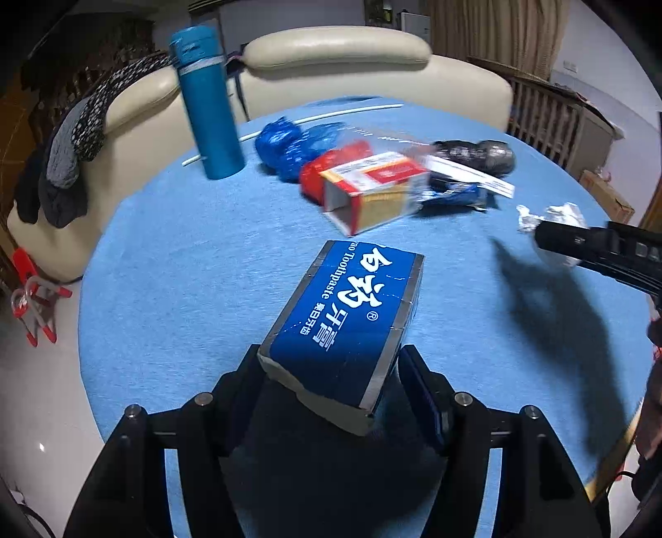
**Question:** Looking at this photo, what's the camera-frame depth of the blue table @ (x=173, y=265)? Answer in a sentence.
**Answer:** From the viewpoint of this photo, the blue table @ (x=173, y=265) is 206 mm away.

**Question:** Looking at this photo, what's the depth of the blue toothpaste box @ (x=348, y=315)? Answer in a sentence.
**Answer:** From the viewpoint of this photo, the blue toothpaste box @ (x=348, y=315) is 107 mm away.

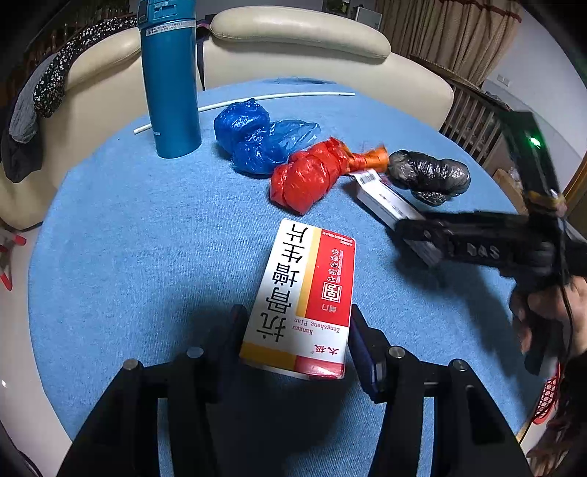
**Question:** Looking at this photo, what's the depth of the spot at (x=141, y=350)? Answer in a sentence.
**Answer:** From the viewpoint of this photo, the spot at (x=141, y=350) is 116 mm away.

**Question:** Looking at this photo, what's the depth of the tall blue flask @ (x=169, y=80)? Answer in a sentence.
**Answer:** From the viewpoint of this photo, the tall blue flask @ (x=169, y=80) is 162 mm away.

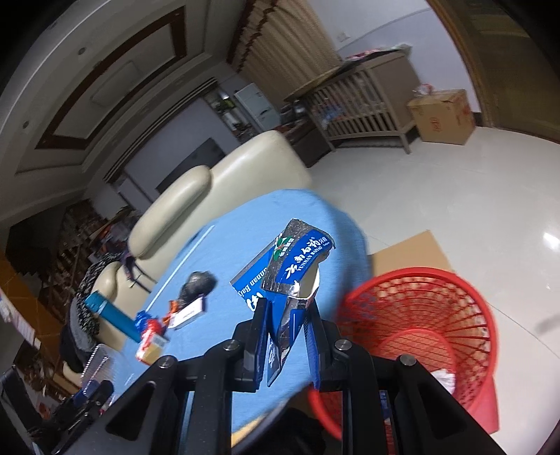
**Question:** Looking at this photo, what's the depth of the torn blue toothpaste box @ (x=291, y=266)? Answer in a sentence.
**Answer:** From the viewpoint of this photo, the torn blue toothpaste box @ (x=291, y=266) is 111 mm away.

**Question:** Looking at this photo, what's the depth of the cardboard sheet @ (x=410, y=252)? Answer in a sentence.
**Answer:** From the viewpoint of this photo, the cardboard sheet @ (x=410, y=252) is 417 mm away.

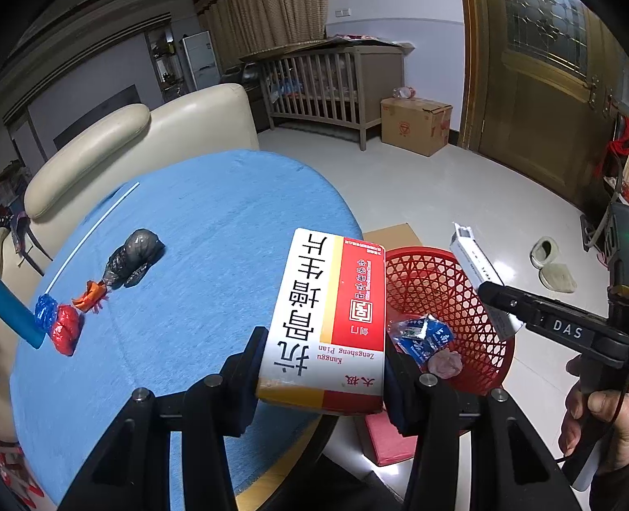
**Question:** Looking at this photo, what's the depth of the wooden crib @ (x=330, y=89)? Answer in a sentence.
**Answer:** From the viewpoint of this photo, the wooden crib @ (x=330, y=89) is 1659 mm away.

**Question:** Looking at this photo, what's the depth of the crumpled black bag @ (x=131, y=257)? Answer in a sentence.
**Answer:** From the viewpoint of this photo, the crumpled black bag @ (x=131, y=257) is 301 mm away.

